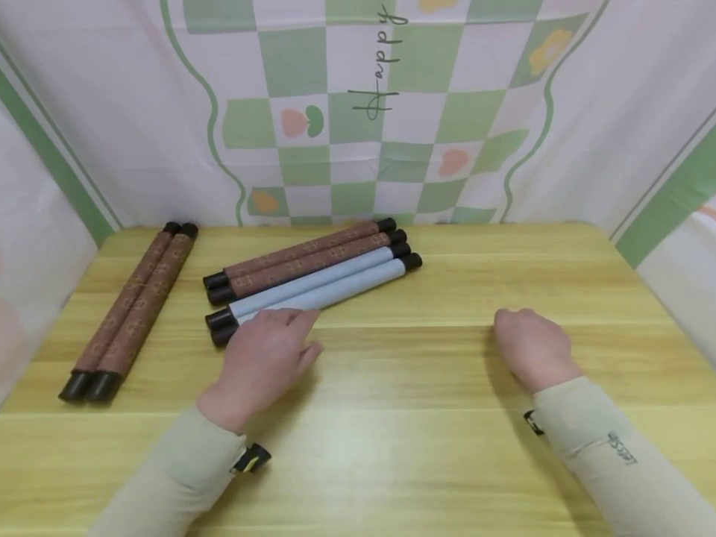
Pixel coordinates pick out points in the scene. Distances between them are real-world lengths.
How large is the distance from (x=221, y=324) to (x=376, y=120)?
41.9 centimetres

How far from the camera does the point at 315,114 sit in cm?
52.7

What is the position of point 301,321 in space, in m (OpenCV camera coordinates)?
(-0.068, 0.071, 0.429)

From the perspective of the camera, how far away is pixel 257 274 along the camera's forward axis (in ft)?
1.946

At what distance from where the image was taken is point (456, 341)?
56.7 centimetres

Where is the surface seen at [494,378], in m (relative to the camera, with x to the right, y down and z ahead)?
(0.195, 0.174, 0.526)

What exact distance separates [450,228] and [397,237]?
14.4cm

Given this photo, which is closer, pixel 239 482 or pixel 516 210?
pixel 239 482

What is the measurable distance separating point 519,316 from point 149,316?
542 mm

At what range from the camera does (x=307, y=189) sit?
0.654m

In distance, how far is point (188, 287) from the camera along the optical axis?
0.603m

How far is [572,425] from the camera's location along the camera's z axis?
0.382 m

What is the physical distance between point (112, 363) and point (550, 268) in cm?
74.3

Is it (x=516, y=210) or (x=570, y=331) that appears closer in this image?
(x=570, y=331)

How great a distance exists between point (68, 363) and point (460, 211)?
741 millimetres

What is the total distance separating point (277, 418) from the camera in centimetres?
45.5

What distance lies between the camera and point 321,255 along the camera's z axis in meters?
0.636

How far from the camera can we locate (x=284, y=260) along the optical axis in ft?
2.029

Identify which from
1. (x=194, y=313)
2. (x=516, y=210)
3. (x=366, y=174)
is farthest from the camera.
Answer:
(x=516, y=210)

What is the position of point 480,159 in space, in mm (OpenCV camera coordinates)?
(209, -208, 627)

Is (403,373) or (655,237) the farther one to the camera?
(655,237)

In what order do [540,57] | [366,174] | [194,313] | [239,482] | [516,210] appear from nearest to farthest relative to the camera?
1. [239,482]
2. [540,57]
3. [194,313]
4. [366,174]
5. [516,210]

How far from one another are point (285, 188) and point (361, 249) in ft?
0.607
